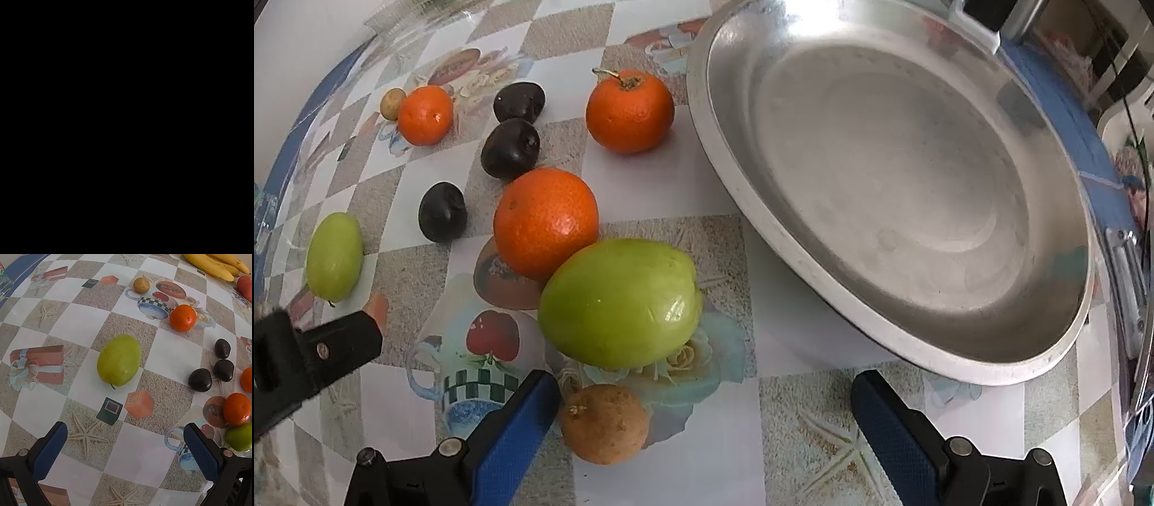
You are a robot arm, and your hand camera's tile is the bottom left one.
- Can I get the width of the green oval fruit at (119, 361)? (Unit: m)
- ~0.038 m
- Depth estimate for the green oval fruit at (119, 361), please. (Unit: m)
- ~0.120 m
